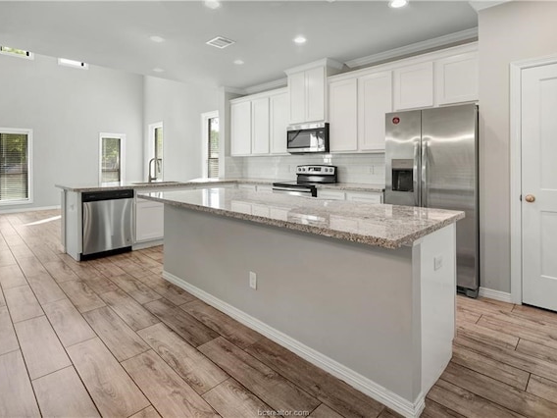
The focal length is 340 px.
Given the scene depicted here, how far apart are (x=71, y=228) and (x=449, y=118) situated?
4.61 metres

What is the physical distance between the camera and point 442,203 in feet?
10.3

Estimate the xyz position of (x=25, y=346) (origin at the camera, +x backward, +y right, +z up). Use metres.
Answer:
(-2.23, -1.66, -0.90)

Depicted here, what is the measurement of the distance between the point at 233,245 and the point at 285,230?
616mm

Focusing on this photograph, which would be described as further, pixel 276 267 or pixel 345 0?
pixel 345 0

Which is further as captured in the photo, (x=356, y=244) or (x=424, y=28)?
(x=424, y=28)

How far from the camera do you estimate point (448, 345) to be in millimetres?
1991

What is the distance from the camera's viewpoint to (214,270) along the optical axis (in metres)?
2.85

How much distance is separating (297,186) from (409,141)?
1.81 metres

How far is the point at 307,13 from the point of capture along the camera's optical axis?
128 inches

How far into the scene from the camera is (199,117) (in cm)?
777

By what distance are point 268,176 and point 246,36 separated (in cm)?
288

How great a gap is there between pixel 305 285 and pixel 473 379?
3.48ft

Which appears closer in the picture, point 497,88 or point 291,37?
point 497,88

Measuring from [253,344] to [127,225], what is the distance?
3.15 m

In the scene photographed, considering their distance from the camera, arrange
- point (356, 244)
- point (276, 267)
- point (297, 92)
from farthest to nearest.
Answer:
point (297, 92), point (276, 267), point (356, 244)

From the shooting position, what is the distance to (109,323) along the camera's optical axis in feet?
8.45

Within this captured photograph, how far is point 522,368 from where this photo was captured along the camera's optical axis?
1.96 m

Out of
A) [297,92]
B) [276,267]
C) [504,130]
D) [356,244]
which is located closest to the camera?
[356,244]

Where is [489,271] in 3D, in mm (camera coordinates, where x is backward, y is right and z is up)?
(-3026, 1914, -564)

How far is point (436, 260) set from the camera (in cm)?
176

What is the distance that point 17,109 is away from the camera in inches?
320

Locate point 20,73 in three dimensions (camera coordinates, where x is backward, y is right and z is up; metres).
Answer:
(-8.15, -6.16, 3.24)
